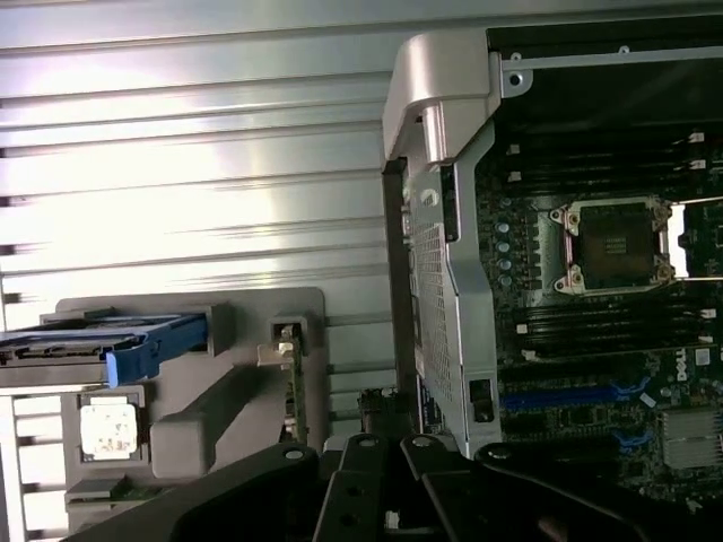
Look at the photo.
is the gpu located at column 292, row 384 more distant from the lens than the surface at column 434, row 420 No.
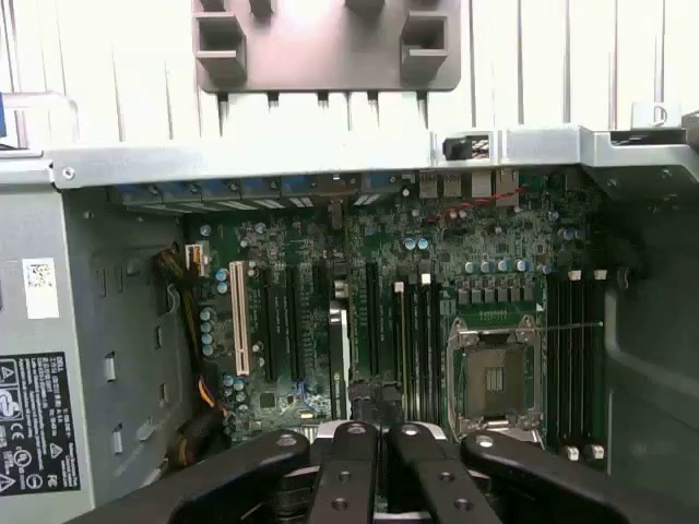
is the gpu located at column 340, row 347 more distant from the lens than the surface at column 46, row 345 Yes.
